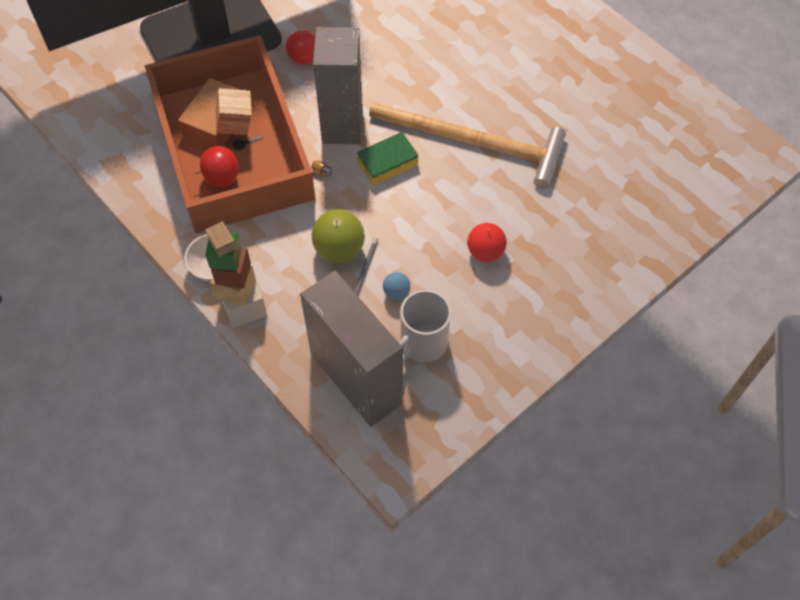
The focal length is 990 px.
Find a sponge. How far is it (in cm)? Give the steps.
Position in the image: (387, 158)
Opposite edges: (362, 169), (413, 147)
Size in pixels = sqrt((413 - 362)^2 + (169 - 147)^2) = 56 px
True size ≈ 9.2 cm
Depth = focal length * true size / size in pixels = 990 * 9.2 / 56 = 162.6 cm
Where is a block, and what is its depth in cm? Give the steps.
Position in the image: (233, 111)
Opposite edges: (233, 90), (233, 133)
Size in pixels = 133 - 90 = 43 px
True size ≈ 6.8 cm
Depth = focal length * true size / size in pixels = 990 * 6.8 / 43 = 156.6 cm
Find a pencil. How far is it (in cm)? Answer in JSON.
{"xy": [366, 265], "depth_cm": 153.5}
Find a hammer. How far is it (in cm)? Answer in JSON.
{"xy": [482, 139], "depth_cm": 163.2}
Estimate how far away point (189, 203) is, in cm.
150.8
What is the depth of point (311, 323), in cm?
134.6
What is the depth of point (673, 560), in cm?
224.9
